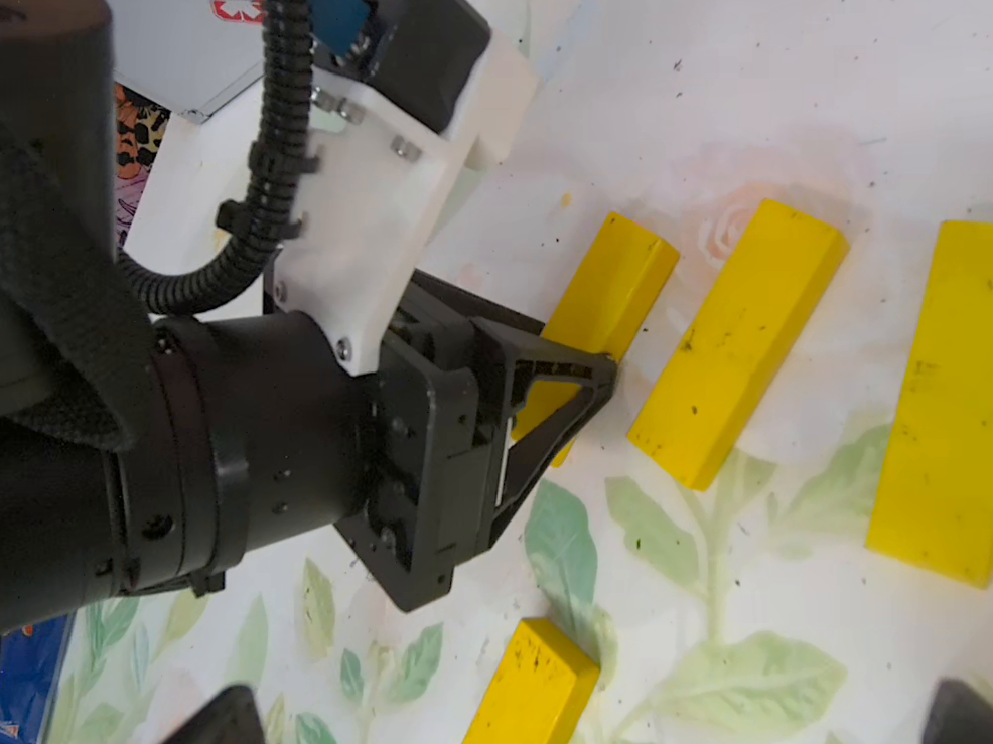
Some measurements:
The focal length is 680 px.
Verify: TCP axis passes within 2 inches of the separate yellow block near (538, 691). No
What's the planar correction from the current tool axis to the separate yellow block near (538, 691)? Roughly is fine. Left: 1 inch, down: 5 inches.
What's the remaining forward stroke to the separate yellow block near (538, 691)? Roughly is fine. About 4 inches.
